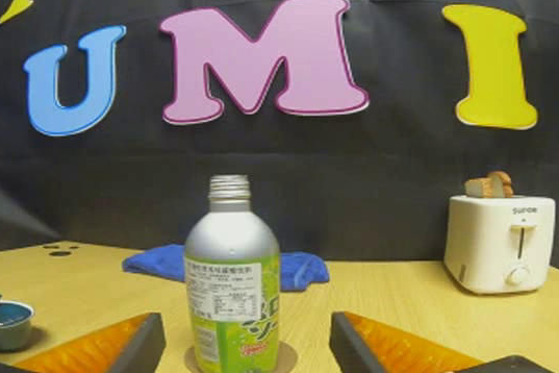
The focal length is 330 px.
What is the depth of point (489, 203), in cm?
35.5
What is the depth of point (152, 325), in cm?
13.8
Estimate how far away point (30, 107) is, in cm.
61.3
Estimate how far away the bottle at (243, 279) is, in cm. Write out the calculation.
True size ≈ 6.9 cm
Edges: (185, 279), (279, 279)
Size in pixels = 279 − 185 = 94 px
Depth = focal length × true size / size in pixels = 330 × 6.9 / 94 = 24.2 cm
